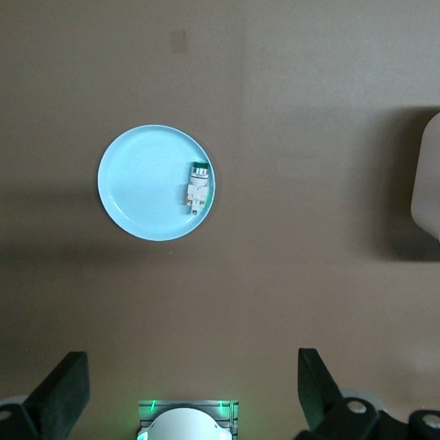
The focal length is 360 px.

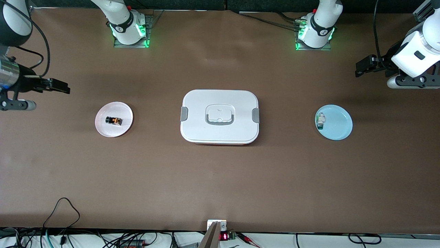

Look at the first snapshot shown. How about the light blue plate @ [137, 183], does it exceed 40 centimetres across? no
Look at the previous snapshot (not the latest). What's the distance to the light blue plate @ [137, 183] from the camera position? 57.5 centimetres
